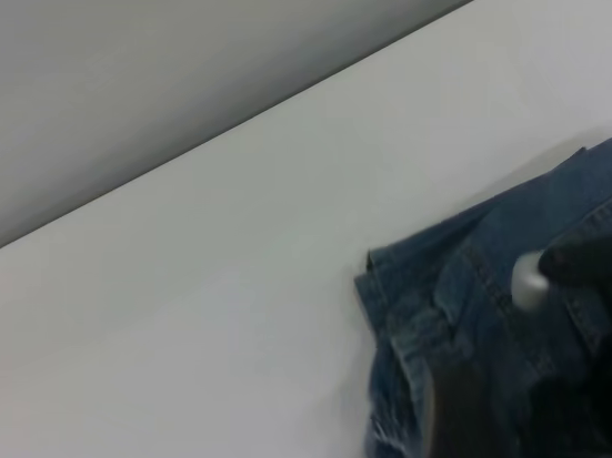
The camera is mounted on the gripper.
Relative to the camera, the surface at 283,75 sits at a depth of 0.56 m.
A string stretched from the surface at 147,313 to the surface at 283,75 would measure 0.22 m.
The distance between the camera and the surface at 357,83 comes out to 0.54 m.
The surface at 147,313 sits 0.51 m from the camera.
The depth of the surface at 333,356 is 0.48 m.
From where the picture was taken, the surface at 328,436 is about 0.46 m away.
